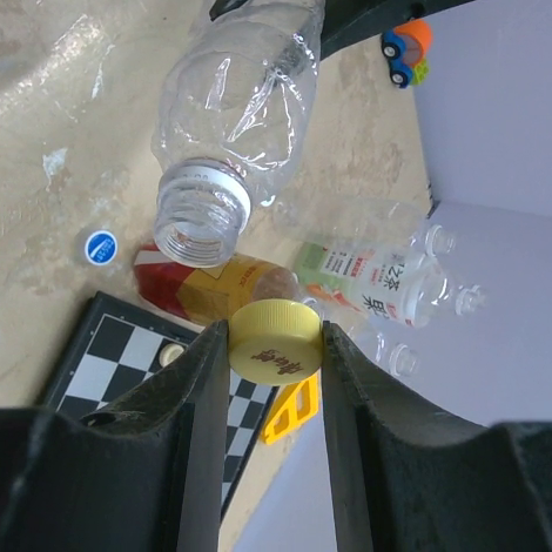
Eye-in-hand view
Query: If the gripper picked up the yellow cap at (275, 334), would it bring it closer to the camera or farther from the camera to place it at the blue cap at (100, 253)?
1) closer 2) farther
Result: 2)
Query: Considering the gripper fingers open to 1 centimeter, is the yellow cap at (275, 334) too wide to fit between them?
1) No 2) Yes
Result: 2)
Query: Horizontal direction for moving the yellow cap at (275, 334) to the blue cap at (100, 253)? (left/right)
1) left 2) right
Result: 1)
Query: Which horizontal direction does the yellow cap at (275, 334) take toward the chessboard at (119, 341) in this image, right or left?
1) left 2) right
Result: 1)
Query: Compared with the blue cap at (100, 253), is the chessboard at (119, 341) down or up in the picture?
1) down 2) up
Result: 1)
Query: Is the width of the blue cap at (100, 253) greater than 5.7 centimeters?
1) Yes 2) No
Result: 2)
